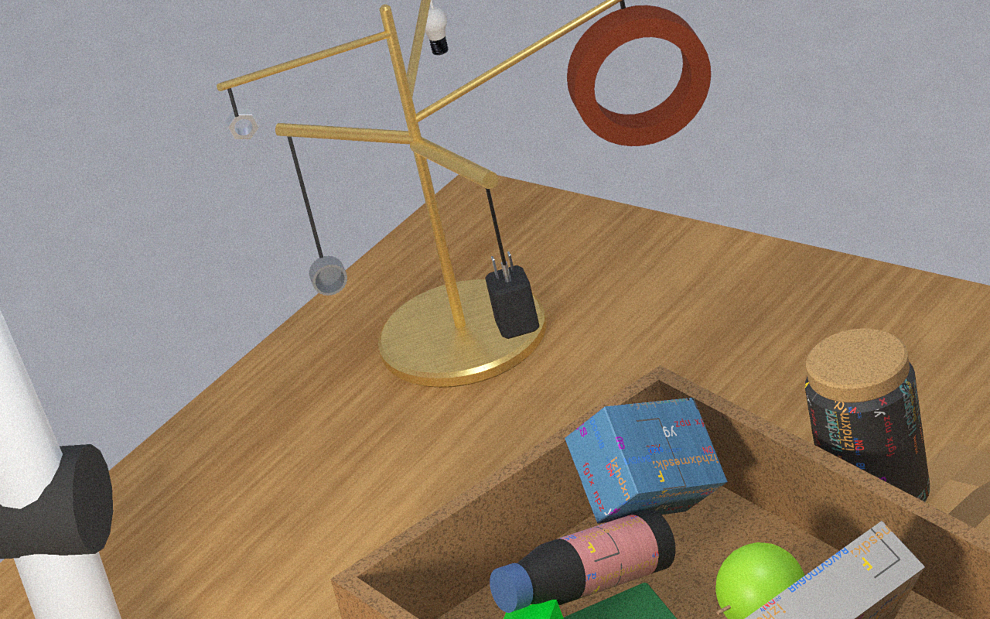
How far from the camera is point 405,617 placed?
1864 millimetres

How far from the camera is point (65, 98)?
13.366 ft

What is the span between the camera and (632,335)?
7.288 feet

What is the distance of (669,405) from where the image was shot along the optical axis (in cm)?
195.1

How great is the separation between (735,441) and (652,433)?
0.09 meters

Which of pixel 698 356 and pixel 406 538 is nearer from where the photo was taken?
pixel 406 538

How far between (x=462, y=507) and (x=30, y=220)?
6.417 ft

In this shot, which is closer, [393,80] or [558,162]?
[558,162]

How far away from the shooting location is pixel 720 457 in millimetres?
2017

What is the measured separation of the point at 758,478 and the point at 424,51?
2071 millimetres

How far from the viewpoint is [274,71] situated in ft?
6.64

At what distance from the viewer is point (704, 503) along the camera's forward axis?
202.2cm

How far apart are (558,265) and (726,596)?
0.53 meters

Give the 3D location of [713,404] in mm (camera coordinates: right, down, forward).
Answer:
(153, 66, 1996)

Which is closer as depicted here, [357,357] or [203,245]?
[357,357]

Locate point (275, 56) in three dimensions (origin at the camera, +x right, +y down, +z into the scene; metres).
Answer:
(-0.312, -0.360, 4.059)

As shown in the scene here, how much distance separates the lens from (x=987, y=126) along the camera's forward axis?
3.53 m
